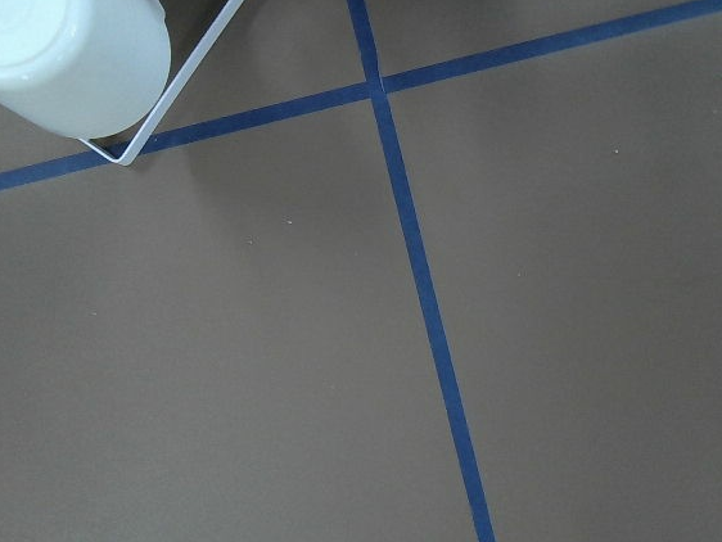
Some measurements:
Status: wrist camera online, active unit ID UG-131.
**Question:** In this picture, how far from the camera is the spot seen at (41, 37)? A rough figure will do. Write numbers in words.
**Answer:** eighteen centimetres

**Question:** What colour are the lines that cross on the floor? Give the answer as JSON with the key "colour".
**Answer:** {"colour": "blue"}

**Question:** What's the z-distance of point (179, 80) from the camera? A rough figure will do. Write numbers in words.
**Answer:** thirty-three centimetres

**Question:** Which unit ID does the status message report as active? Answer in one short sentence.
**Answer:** The active unit ID is UG-131.

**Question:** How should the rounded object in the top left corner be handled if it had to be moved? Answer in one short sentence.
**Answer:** Move it slowly and watch the thin angled frame right beside it, as the two may be attached.

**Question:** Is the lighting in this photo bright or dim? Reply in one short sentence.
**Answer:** The lighting is fairly dim, though the floor can still be seen clearly.

